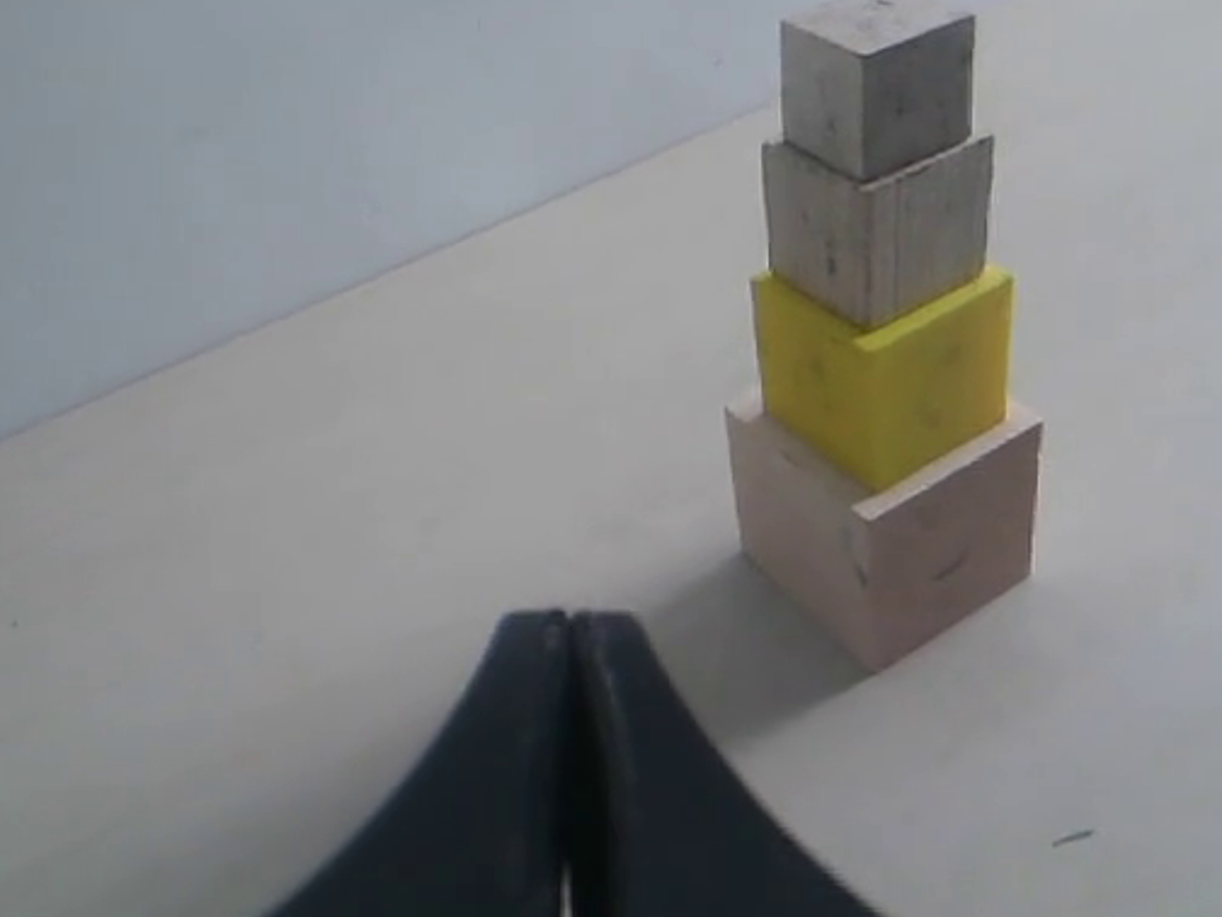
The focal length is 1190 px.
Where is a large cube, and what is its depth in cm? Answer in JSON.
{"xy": [888, 525], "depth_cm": 36.4}
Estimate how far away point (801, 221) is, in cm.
34.3
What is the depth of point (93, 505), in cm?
53.8
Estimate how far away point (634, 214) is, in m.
0.67
